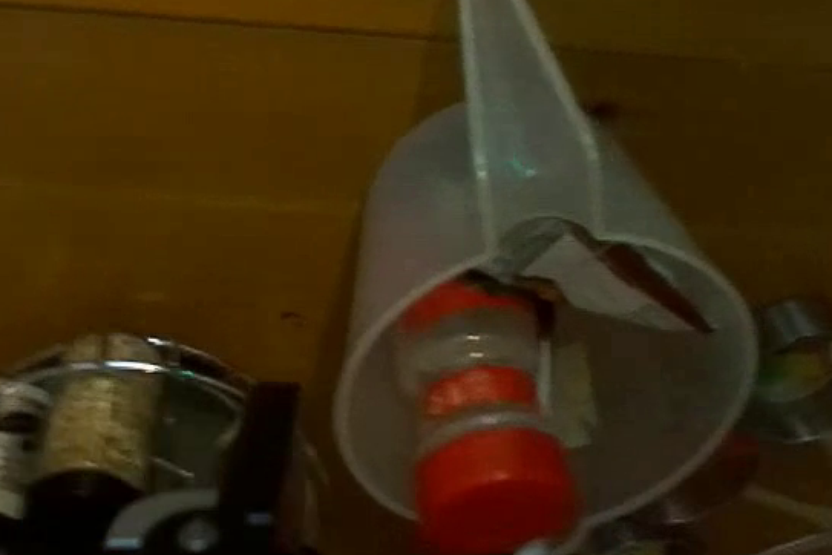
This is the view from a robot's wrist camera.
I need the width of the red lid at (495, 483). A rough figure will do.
In reality, the red lid at (495, 483) is 50 millimeters wide.
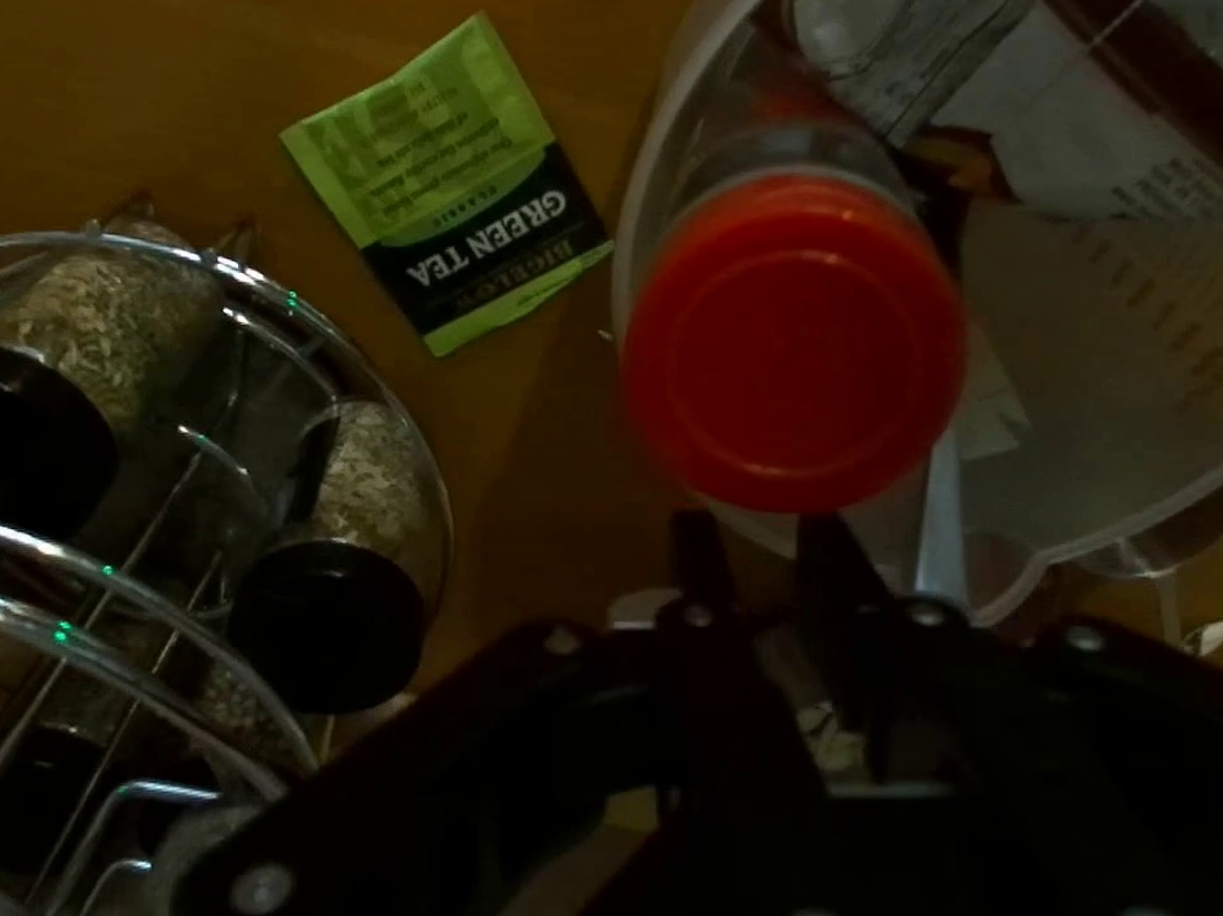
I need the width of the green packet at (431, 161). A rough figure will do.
In reality, the green packet at (431, 161) is 66 millimeters wide.
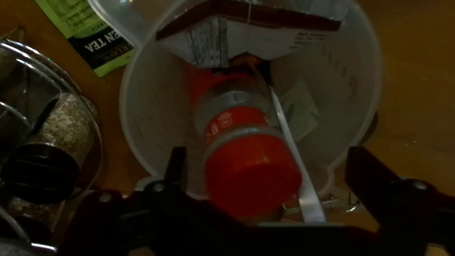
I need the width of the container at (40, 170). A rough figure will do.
In reality, the container at (40, 170) is 41 millimeters wide.
